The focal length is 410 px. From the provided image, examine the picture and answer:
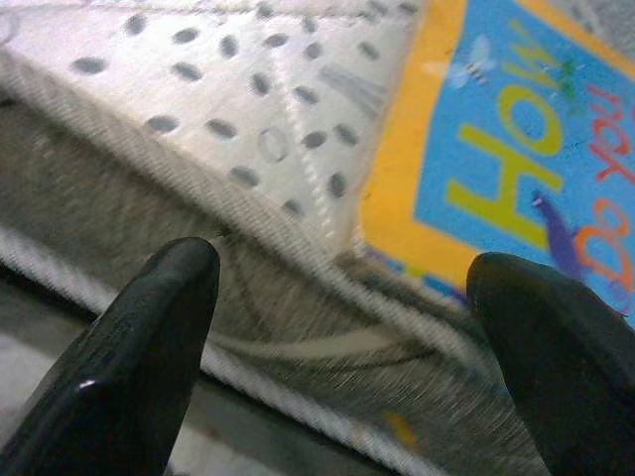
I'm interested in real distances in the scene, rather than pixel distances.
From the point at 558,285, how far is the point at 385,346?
50 millimetres

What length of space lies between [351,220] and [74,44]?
9.4cm

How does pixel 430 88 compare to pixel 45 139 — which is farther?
pixel 430 88

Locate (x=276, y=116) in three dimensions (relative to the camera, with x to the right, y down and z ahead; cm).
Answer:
(-1.4, -3.7, 12.4)

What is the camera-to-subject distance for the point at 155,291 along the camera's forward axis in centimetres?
6.9

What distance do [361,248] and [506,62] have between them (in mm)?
106

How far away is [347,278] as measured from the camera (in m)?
0.107

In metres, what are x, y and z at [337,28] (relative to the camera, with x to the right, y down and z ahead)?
(0.006, -0.076, 0.146)

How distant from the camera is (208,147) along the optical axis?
0.114 meters

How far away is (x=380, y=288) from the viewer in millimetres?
105

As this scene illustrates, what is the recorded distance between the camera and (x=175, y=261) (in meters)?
0.081

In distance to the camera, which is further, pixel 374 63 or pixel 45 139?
pixel 374 63

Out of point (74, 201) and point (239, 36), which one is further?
point (239, 36)

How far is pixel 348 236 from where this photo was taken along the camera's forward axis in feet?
0.347

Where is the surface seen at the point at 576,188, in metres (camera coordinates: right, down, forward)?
(0.088, -0.017, 0.139)

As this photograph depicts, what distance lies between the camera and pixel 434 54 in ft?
0.467

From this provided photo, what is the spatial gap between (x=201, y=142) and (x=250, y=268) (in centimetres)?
3.8

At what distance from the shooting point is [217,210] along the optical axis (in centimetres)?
10.8

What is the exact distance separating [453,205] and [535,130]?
2.16 inches

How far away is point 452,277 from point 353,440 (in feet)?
0.276

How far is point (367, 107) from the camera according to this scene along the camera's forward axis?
0.438 ft
